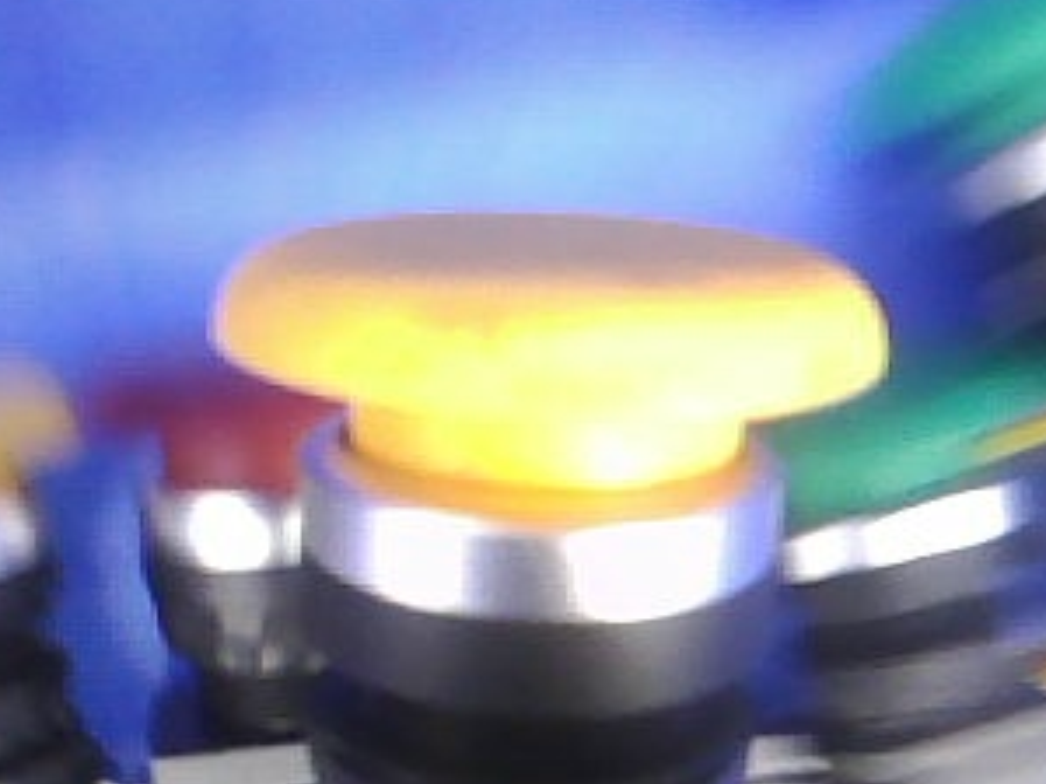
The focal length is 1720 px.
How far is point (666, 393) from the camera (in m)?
0.09
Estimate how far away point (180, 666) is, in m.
0.19
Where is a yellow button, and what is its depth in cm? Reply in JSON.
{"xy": [505, 351], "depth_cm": 9.2}
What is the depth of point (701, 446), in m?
0.10
